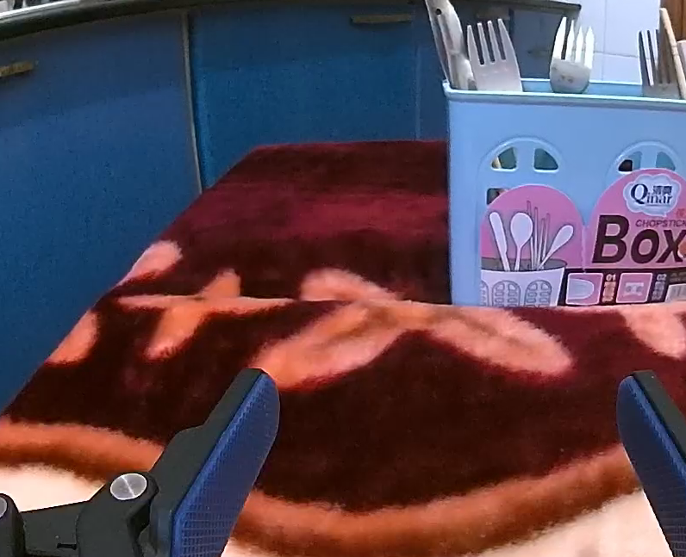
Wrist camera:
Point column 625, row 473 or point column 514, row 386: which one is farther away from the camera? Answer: point column 514, row 386
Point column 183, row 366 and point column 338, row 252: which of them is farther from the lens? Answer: point column 338, row 252
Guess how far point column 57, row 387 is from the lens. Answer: 22.3 cm
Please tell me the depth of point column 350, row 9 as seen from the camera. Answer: 76.9 cm
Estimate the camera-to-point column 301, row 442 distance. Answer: 18.9 cm
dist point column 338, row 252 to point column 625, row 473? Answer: 22.5 cm
